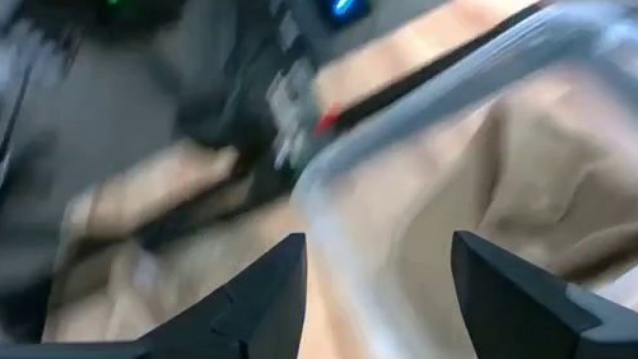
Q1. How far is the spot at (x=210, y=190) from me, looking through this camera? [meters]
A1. 0.537

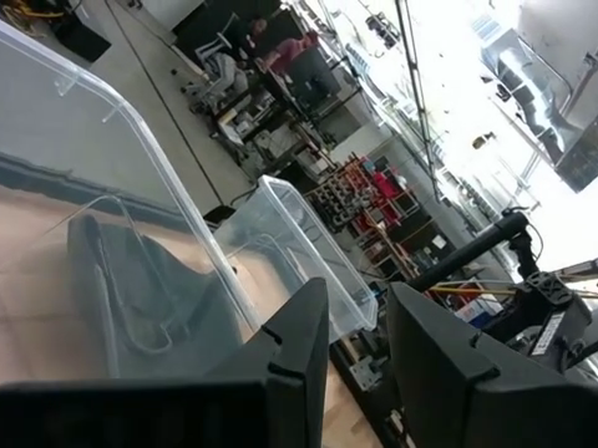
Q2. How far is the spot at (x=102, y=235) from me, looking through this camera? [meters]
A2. 0.430

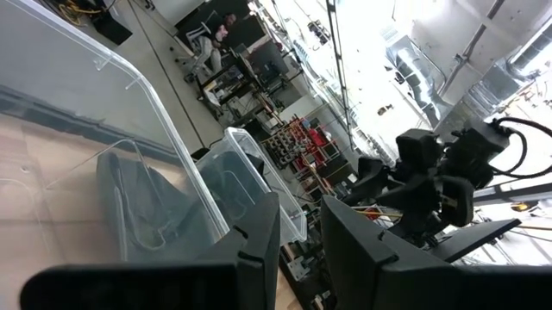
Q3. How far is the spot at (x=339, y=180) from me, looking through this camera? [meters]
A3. 4.149

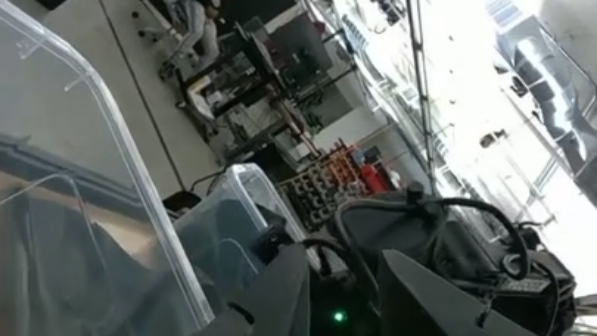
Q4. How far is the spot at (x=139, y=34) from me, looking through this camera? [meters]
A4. 3.712

